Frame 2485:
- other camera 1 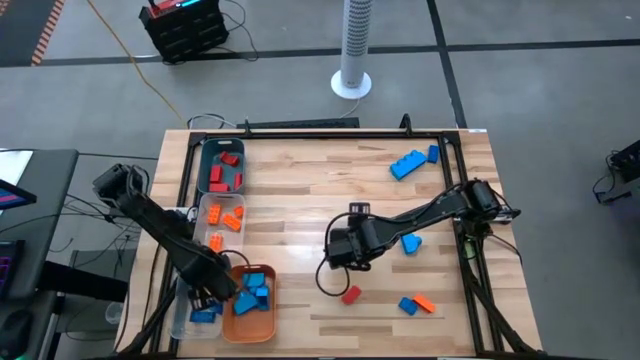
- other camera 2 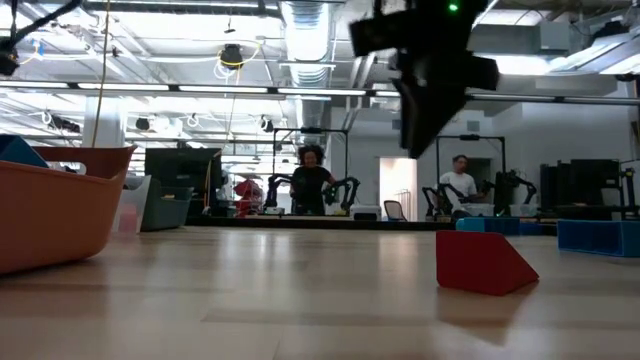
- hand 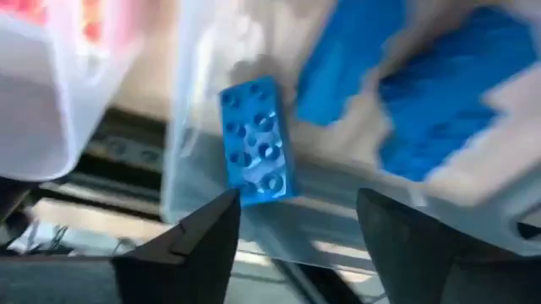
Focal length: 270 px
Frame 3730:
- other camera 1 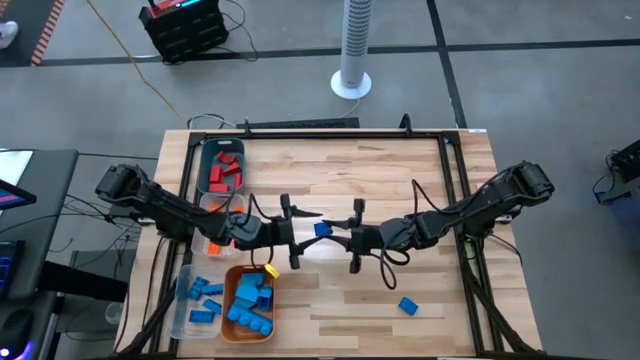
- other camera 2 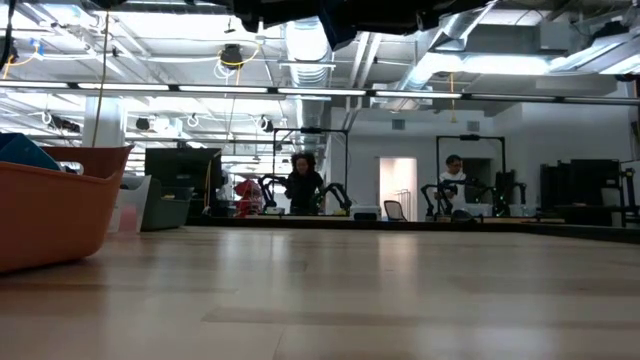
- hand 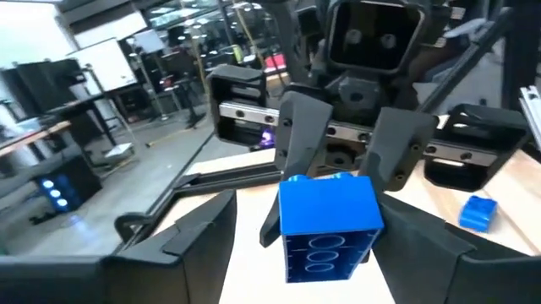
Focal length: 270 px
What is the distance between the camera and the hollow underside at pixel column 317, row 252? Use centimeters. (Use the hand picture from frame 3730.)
10.0 cm.
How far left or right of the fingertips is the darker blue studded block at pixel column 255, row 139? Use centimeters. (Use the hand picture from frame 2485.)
Left by 1.9 cm.
